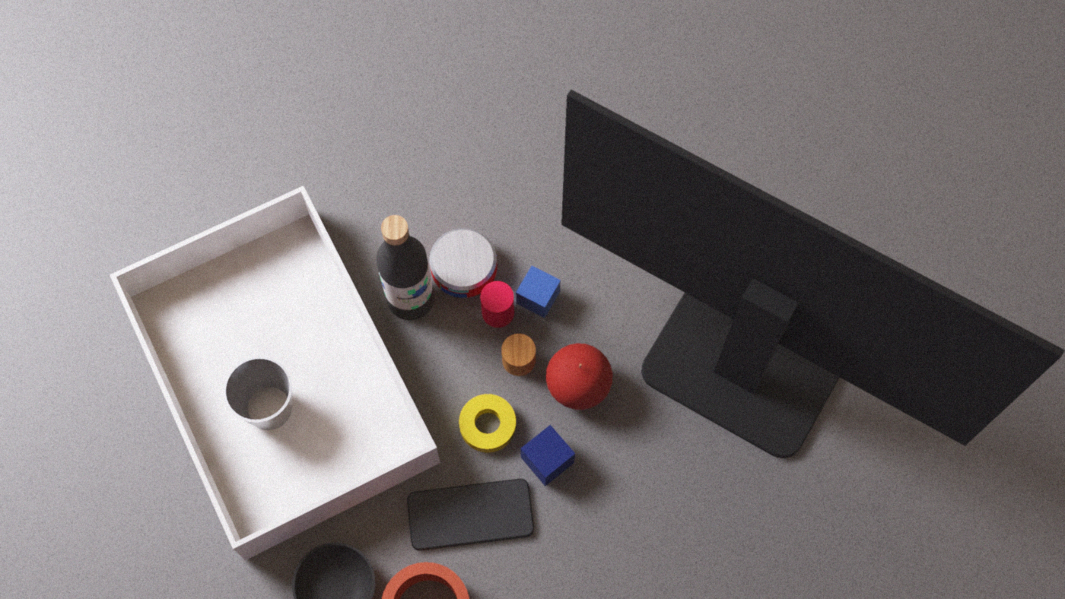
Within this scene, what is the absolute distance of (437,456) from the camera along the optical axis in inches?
69.95

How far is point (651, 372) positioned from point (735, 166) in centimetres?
31.1

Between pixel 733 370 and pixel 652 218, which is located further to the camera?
pixel 733 370

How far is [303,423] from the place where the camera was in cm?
182.3

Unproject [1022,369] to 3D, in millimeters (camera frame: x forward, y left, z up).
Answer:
(1430, -474, -67)

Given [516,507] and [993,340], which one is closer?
[993,340]

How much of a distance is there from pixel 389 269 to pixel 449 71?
1.262ft

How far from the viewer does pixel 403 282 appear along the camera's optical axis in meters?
1.746

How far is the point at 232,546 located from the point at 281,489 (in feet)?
0.384

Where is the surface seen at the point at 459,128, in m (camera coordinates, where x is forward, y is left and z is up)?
(1.965, 0.098, 0.227)

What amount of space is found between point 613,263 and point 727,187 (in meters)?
0.469

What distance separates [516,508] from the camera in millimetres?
1780

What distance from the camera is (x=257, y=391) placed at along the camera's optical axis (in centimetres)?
183.3

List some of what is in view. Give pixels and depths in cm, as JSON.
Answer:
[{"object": "phone", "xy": [470, 515], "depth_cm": 177.7}, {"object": "bottle", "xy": [404, 270], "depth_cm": 172.9}]

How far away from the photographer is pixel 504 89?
198.6 centimetres

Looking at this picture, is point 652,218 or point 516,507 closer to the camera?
point 652,218

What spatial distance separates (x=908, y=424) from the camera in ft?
5.983

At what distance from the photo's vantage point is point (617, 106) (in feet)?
6.485
